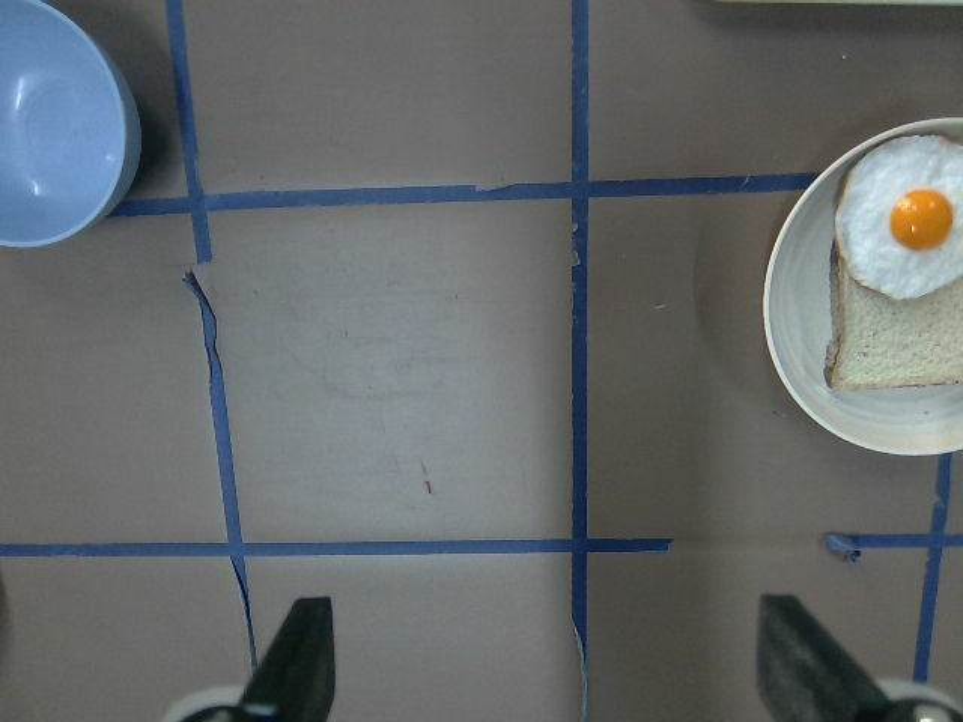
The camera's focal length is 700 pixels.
Q1. With the blue bowl at 68,112 as the fixed target, is the bread at 891,342 moved down or up in the image?
A1. up

Q2. Is the blue bowl at 68,112 found to the left or right of the plate at 911,421 in this wrist-cam image?
A2. left

Q3. On screen, is the fried egg at 900,203 positioned down or up compared with the plate at 911,421?
A3. up

Q4. Answer right or left: where is the fried egg at 900,203 relative to the blue bowl at 68,112 in the photo?
A4. right

Q5. To reach the bread at 891,342, does the blue bowl at 68,112 need to go left or right, judging by the image?
A5. right

